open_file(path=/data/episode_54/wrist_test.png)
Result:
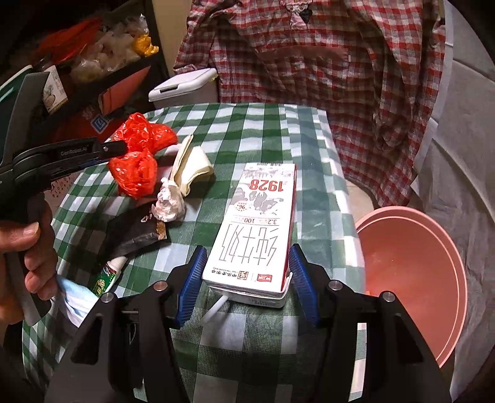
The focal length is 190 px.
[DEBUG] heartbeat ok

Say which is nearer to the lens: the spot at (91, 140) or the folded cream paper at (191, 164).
the spot at (91, 140)

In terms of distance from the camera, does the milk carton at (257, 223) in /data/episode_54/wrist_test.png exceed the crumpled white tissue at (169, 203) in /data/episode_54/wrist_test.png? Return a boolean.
false

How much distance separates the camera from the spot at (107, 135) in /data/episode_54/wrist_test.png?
roughly 453 millimetres

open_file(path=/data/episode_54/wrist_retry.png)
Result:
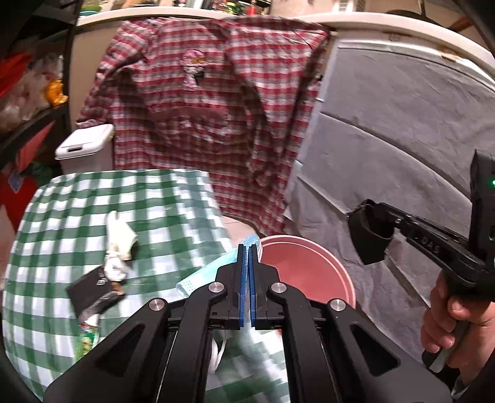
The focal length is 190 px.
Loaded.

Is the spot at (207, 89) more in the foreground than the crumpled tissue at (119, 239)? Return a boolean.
false

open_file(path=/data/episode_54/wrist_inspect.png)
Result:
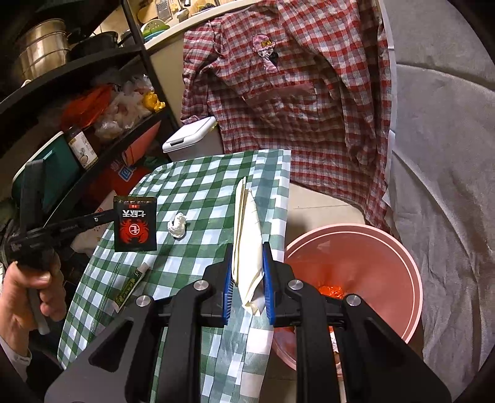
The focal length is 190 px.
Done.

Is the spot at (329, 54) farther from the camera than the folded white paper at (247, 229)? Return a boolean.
true

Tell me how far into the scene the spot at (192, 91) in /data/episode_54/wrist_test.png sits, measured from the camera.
roughly 476 millimetres

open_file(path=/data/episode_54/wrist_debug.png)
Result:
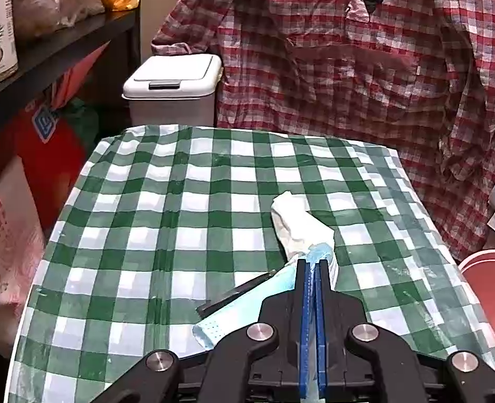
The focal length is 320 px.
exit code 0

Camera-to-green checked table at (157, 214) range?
roughly 363 millimetres

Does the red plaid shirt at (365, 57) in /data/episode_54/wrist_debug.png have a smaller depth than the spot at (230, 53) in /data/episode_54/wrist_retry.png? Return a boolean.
false

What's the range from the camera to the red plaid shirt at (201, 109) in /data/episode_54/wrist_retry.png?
roughly 568 millimetres

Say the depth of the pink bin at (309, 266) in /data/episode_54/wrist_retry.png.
roughly 421 millimetres

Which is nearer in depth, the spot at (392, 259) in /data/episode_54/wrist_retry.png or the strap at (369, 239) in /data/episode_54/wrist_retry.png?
the strap at (369, 239) in /data/episode_54/wrist_retry.png

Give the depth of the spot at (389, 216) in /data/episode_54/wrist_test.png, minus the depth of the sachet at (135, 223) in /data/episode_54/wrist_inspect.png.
-41 millimetres

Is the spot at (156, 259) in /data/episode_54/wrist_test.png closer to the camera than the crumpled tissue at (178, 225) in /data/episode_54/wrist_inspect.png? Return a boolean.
true

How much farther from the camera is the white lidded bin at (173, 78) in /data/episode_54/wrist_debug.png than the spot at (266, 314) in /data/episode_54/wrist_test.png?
479 millimetres

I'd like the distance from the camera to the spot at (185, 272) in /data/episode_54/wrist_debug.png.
roughly 304 millimetres

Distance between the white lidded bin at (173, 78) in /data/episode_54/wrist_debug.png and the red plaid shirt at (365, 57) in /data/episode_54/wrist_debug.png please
roughly 418 millimetres

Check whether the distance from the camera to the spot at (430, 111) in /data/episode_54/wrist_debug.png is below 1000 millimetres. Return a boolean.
true

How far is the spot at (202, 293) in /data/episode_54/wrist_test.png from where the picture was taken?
roughly 144 millimetres

